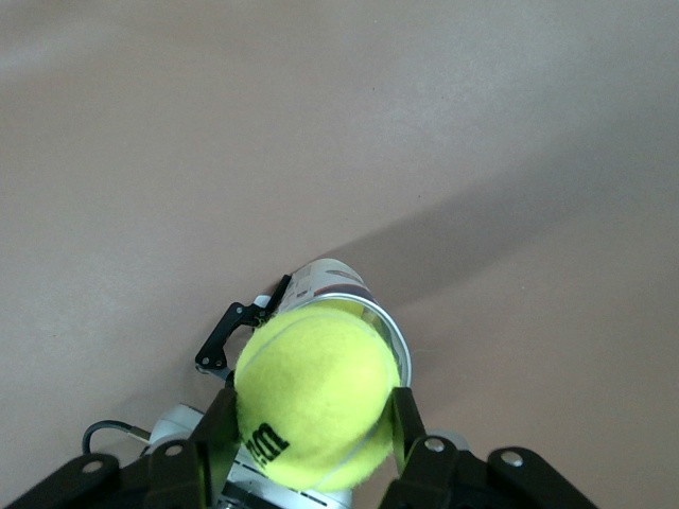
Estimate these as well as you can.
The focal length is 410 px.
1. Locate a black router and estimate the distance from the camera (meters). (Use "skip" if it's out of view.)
skip
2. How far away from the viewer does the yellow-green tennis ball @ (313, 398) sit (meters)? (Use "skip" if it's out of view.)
0.142 metres or so.
